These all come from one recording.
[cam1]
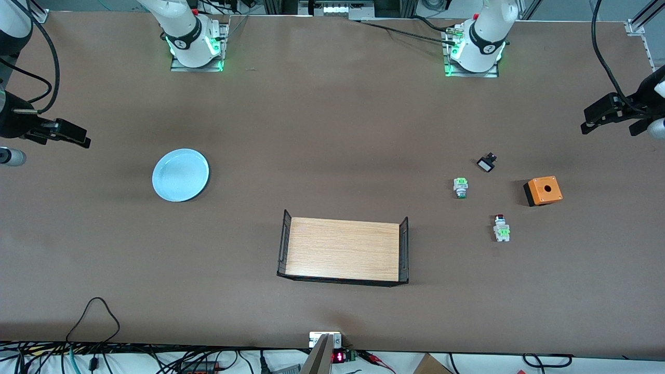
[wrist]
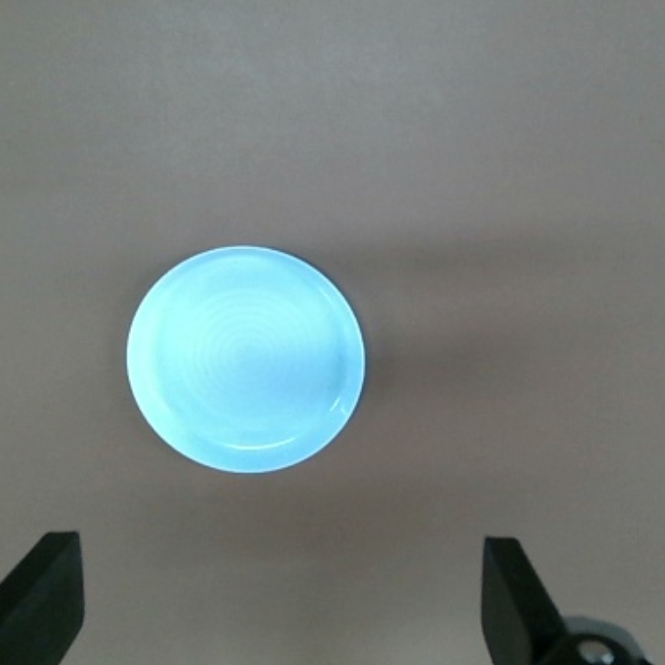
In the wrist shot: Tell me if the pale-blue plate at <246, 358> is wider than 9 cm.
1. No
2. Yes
2. Yes
